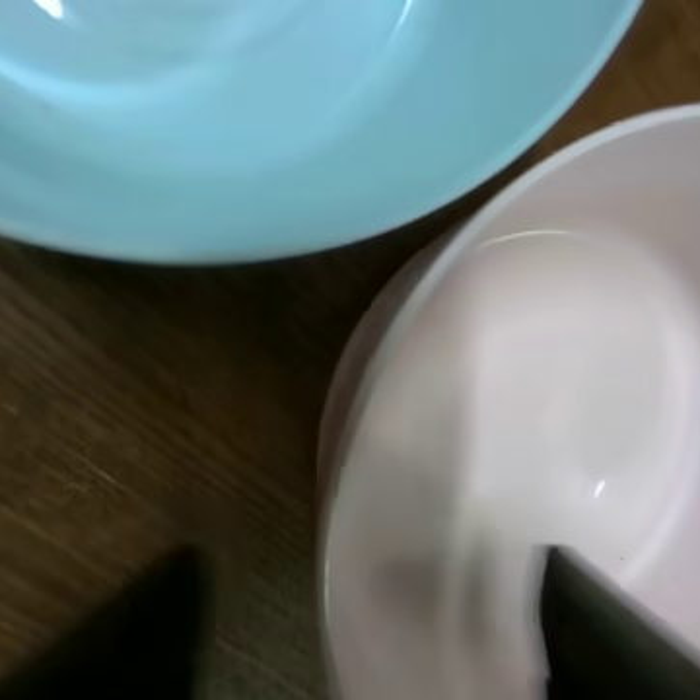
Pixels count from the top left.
If the camera pans right, will the pink bowl seen at <665, 350> drift toward the middle of the frame?
yes

From the viewpoint of someone looking out from the camera, is the pink bowl seen at <665, 350> on their right or left?
right

